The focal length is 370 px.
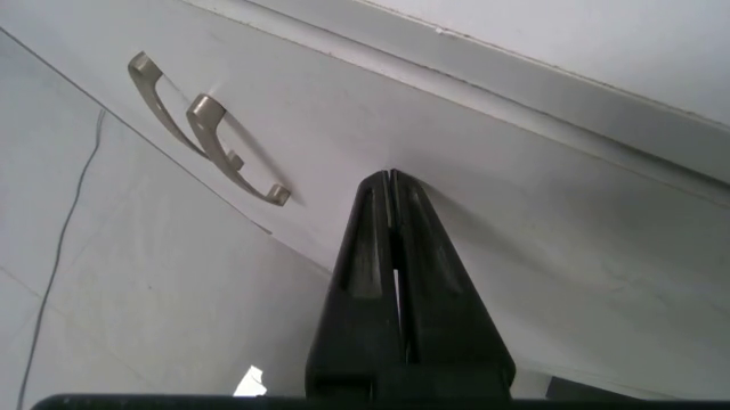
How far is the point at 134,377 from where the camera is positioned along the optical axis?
0.940 m

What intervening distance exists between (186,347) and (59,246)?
516 millimetres

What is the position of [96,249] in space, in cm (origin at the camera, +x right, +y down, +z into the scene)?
(-76.7, 13.5, 106.7)

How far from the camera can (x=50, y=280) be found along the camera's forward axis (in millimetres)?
1051

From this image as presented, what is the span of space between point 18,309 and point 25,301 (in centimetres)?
2.5

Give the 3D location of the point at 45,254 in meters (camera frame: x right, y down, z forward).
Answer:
(-0.926, 0.150, 1.079)

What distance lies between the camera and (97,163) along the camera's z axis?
3.825ft

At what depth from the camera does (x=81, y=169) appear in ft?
3.823

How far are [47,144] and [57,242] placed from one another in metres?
0.359

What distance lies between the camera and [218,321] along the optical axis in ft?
3.154

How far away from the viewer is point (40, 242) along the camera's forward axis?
109.5cm

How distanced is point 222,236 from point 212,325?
0.770ft

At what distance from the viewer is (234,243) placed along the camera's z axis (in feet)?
3.332

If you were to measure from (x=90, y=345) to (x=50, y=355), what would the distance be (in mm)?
110

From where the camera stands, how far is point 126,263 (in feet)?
3.420

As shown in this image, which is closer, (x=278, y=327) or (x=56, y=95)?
(x=278, y=327)

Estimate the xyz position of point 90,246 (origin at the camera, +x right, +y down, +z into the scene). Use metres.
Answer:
(-0.787, 0.126, 1.072)

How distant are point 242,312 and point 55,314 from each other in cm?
53.8

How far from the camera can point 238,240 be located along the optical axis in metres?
1.015
